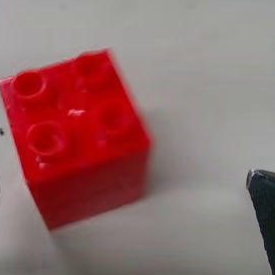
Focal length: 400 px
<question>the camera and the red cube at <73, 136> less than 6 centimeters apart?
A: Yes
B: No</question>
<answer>B</answer>
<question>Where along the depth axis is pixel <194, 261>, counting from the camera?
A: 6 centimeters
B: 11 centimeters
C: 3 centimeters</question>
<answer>B</answer>
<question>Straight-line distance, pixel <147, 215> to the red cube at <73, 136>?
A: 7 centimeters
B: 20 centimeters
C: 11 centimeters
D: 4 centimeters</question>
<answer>D</answer>
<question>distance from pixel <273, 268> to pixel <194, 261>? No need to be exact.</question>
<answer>2 centimeters.</answer>
